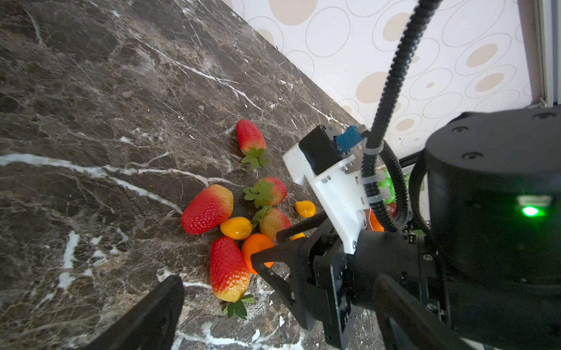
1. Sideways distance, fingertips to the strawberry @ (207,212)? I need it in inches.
2.9 inches left
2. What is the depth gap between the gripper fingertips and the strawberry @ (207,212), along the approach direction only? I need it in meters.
about 0.108 meters
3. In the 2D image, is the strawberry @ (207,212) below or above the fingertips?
above
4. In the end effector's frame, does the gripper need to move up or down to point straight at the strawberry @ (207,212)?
down
